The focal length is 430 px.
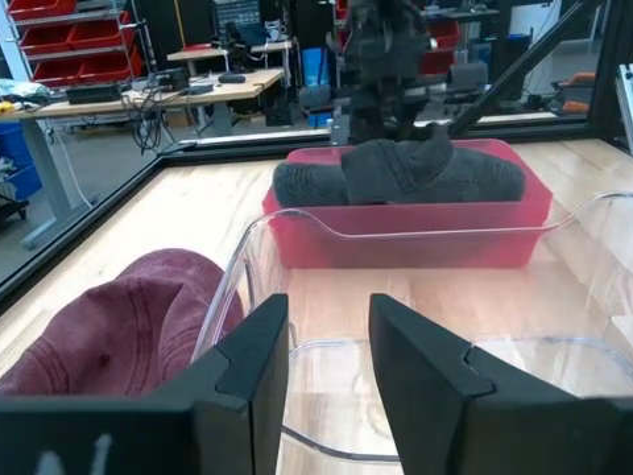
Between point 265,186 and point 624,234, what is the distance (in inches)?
17.31

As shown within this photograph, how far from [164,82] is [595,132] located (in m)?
1.902

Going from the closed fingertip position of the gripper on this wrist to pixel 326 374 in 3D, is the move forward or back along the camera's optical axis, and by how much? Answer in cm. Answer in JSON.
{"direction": "forward", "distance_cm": 19.2}

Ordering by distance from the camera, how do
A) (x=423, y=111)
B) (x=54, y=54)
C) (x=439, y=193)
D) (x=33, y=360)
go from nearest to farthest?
1. (x=33, y=360)
2. (x=439, y=193)
3. (x=423, y=111)
4. (x=54, y=54)

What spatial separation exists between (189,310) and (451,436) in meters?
0.256

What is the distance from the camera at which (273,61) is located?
3.476 metres

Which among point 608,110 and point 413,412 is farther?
point 608,110

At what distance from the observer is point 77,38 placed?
344.6 cm

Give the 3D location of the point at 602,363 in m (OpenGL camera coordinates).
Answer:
(0.193, -0.086, -0.297)

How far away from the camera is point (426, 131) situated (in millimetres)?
447

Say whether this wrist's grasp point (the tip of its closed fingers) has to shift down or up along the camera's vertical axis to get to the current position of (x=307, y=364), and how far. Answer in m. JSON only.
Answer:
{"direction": "down", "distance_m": 0.072}

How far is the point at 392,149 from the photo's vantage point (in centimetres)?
40.1

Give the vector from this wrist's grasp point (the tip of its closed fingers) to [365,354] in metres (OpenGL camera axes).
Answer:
(0.032, -0.066, -0.206)

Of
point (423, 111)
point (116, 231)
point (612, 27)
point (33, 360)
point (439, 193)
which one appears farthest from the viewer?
point (612, 27)

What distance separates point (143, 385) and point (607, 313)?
1.155 feet

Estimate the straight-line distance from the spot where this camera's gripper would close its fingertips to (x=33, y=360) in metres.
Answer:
0.239

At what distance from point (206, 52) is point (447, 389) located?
3.699 m

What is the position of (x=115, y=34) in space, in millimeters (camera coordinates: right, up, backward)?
(-1677, 1687, -3459)

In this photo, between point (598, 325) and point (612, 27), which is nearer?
point (598, 325)

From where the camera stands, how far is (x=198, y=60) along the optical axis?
341.2 cm

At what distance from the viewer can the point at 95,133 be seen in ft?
11.903

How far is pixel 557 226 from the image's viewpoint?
44.9 cm

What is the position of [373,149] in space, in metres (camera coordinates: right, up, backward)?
(0.052, 0.081, -0.400)

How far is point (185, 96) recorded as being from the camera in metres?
1.910

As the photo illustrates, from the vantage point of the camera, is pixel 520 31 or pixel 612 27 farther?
pixel 520 31

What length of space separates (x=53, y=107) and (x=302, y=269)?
2133 mm

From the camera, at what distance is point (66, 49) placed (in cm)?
337.9
